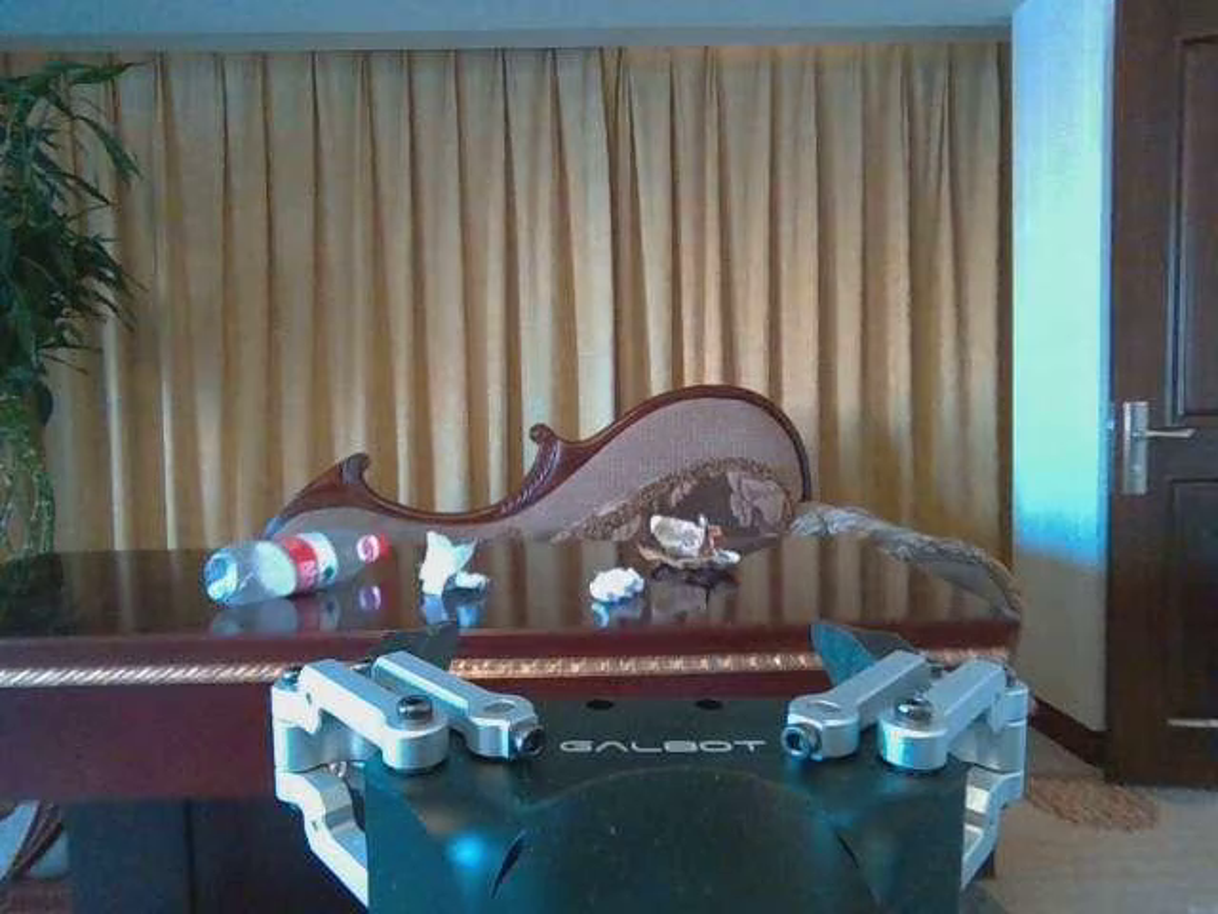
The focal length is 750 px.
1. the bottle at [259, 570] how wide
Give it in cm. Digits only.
6.0
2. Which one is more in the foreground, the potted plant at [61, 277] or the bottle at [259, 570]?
bottle
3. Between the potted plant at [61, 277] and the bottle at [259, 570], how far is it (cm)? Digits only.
197.9
